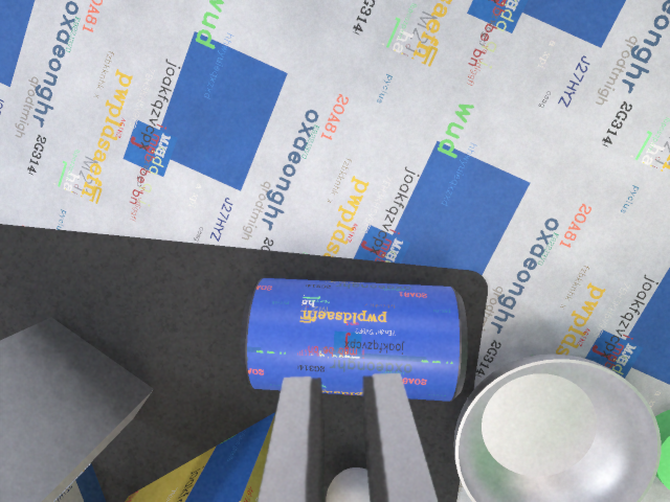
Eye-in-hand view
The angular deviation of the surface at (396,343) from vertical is 73 deg.
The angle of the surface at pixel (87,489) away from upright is 0 deg.
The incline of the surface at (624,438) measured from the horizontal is 45 deg.
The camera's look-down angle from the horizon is 79 deg.
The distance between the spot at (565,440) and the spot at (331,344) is 19 cm.
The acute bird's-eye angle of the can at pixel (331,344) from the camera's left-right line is 2 deg.
